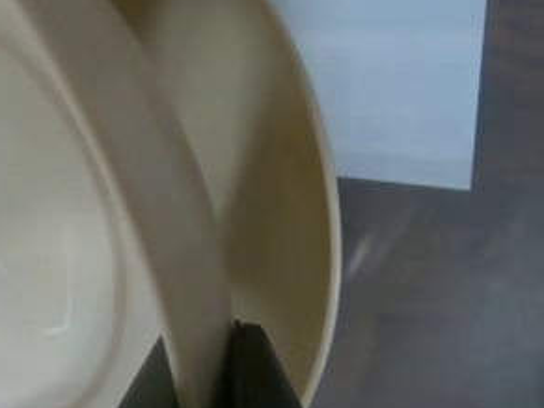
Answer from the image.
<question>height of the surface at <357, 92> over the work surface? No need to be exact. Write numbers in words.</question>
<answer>zero centimetres</answer>
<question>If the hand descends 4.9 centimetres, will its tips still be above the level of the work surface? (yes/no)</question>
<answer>yes</answer>
